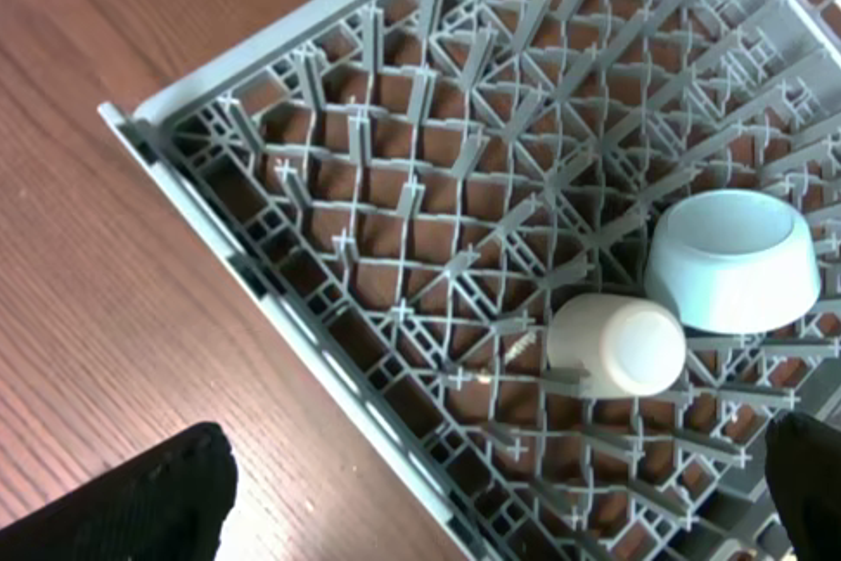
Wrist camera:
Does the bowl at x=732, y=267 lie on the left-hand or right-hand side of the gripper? Right
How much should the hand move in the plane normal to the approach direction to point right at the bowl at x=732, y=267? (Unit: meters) Right: 0.156m and down: 0.098m
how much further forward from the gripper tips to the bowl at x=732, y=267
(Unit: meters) Around 0.251m
